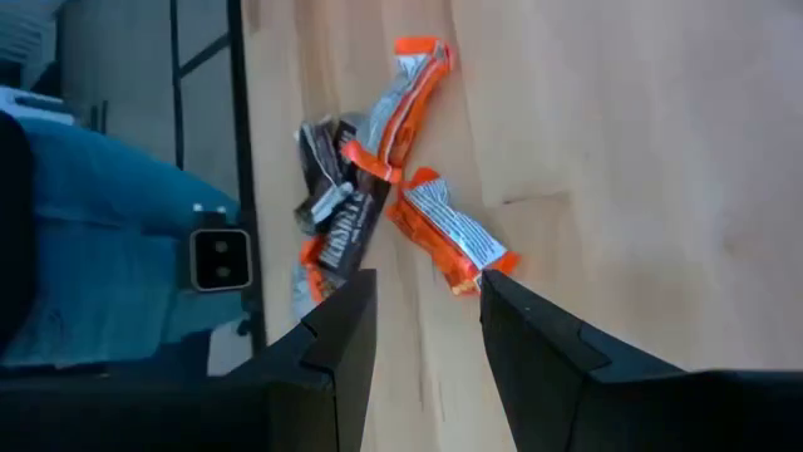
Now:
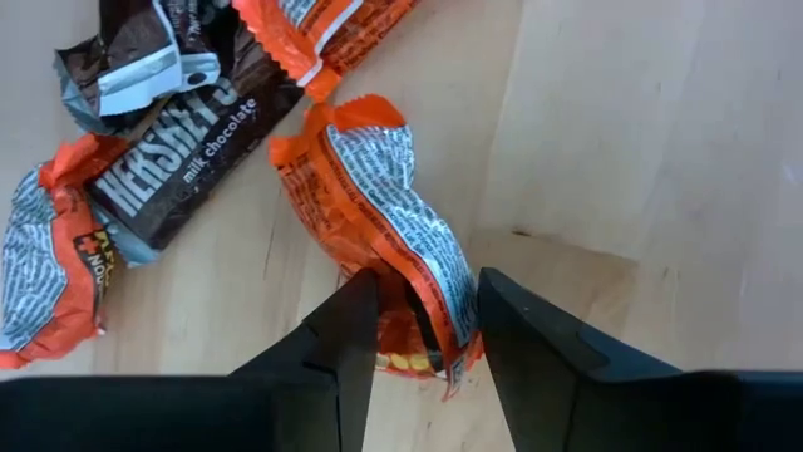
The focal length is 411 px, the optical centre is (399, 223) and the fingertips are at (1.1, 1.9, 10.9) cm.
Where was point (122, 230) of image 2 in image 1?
[333, 276]
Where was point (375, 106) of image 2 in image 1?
[422, 173]
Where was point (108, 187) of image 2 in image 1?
[323, 257]
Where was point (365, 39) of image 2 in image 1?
[405, 146]
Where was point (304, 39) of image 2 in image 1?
[380, 160]
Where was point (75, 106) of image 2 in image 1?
[305, 229]
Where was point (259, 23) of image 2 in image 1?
[362, 162]
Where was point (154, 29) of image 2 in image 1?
[325, 181]
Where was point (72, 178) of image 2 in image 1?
[310, 257]
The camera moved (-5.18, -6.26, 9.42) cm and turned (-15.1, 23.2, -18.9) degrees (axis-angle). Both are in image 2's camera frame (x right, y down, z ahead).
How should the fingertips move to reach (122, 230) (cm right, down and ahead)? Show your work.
Same point in image 1: (333, 276)
Lens distortion: small
Corrected for the turn = (333, 276) rotated by (15.1, -23.2, 18.9) degrees = (142, 107)
Parallax in y = 107 − 230 = -123 px
Pixels from centre = 107 − 223 = -116 px
Depth = (focal length × move down − pixels from centre × move ahead) / parallax = (411 × (-6.26) − (-116) × 9.42) / (-123) = (-2572.86 − (-1092.72)) / (-123) = -1480.14 / (-123) = 12.0 cm
Right of the camera = (x − centre x) × depth / focal length = (122 − 399) × 12.0 / 411 = -8.1 cm
Down from the camera = (y − centre y) × depth / focal length = (230 − 223) × 12.0 / 411 = 0.2 cm
From the fingertips = (right, down, depth) − fingertips = (-8.1, 0.2, 12.0) − (1.1, 1.9, 10.9) = (-9.2, -1.7, 1.1) cm
Between the fingers? no
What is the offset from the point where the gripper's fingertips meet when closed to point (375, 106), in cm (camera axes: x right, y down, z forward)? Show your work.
Same point in image 1: (422, 173)
Lens distortion: small
Corrected for the turn = (422, 173) rotated by (15.1, -23.2, 18.9) degrees = (285, 33)
Parallax in x = 285 − 375 = -90 px
Pixels from centre = 285 − 399 = -114 px
Depth = (focal length × move right − pixels from centre × move ahead) / parallax = (411 × (-5.18) − (-114) × 9.42) / (-90) = (-2128.98 − (-1073.88)) / (-90) = -1055.1 / (-90) = 11.7 cm
Right of the camera = (x − centre x) × depth / focal length = (375 − 399) × 11.7 / 411 = -0.7 cm
Down from the camera = (y − centre y) × depth / focal length = (106 − 223) × 11.7 / 411 = -3.3 cm
From the fingertips = (right, down, depth) − fingertips = (-0.7, -3.3, 11.7) − (1.1, 1.9, 10.9) = (-1.8, -5.2, 0.8) cm
Between the fingers? no
